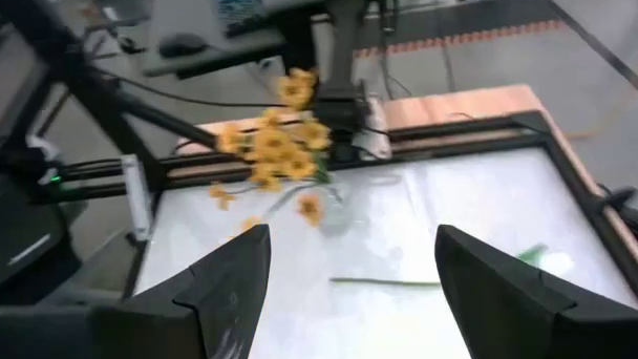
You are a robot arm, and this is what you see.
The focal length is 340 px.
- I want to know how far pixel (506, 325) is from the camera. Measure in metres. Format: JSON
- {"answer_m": 0.070}
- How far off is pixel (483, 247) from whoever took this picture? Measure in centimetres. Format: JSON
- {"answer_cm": 8.6}
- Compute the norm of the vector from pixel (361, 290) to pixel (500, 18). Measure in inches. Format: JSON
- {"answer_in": 105.9}
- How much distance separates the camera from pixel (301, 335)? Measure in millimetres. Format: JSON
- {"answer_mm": 473}
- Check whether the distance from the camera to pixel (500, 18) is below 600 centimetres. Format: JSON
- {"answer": true}
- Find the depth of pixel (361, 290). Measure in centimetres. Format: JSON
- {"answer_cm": 50.1}
